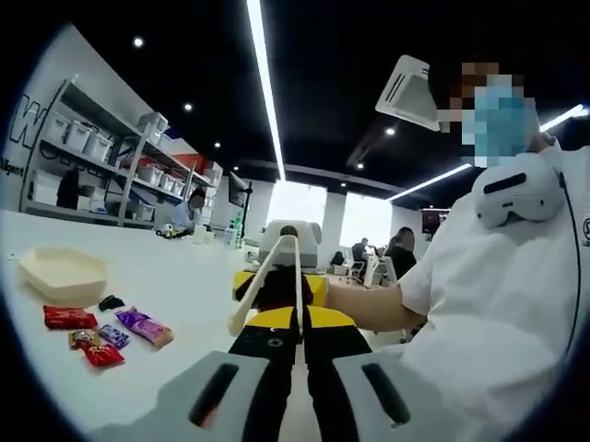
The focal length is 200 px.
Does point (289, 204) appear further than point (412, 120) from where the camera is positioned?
Yes

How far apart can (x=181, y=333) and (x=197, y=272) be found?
1.193 feet

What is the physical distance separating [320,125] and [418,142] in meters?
1.851

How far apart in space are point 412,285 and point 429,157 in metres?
4.042

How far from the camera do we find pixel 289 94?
7.959 ft

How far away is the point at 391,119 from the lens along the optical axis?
8.303ft

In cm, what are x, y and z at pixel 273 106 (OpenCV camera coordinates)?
(-35.0, -155.4, 227.3)

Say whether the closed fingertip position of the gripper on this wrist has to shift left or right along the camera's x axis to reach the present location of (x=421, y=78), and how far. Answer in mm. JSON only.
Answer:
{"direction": "right", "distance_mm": 1249}

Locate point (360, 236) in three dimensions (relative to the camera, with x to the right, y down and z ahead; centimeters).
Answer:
(183.7, 41.8, 563.5)

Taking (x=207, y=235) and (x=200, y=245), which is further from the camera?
(x=207, y=235)

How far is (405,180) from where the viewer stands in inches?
177.32

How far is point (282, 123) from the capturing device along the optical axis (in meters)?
3.243

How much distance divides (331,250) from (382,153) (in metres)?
3.069

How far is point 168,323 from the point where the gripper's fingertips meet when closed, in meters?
0.219

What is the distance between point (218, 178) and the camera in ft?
15.238

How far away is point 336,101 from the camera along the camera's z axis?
245.4 centimetres

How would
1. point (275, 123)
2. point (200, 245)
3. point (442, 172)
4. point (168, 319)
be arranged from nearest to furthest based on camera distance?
point (168, 319) → point (200, 245) → point (275, 123) → point (442, 172)

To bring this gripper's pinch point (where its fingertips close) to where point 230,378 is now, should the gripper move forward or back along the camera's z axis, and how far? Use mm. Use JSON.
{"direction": "back", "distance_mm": 78}

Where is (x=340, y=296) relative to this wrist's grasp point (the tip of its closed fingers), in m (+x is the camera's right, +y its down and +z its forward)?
(0.072, 0.076, 0.183)

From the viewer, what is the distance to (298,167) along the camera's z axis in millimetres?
4956

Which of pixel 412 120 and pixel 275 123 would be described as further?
pixel 275 123

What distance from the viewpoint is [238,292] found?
0.407 feet

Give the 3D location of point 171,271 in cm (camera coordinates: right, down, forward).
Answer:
(-35.9, 13.7, 44.8)

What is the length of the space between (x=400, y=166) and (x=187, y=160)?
4823 mm

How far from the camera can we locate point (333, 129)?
3.212 m

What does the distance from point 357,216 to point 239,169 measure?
383.8cm

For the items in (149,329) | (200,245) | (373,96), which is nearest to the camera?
(149,329)
